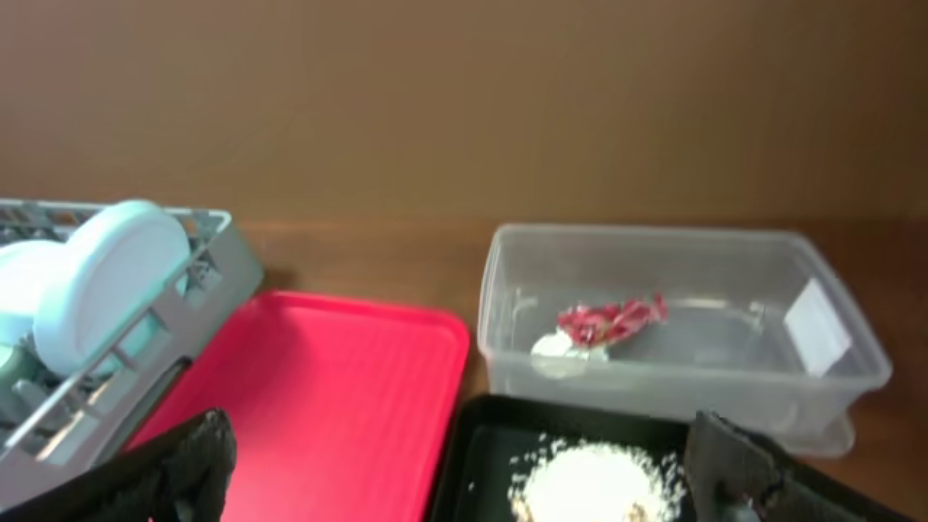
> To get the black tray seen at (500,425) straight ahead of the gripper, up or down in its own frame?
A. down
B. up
A
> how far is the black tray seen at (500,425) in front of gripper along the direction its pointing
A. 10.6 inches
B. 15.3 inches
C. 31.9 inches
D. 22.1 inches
A
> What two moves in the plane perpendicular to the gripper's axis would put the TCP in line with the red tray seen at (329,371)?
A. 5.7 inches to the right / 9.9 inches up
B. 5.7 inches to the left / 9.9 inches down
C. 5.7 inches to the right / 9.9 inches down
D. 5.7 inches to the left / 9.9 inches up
B
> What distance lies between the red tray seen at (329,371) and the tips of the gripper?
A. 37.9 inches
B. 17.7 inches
B
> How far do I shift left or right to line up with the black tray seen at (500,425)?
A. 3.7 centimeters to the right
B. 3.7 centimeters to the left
A
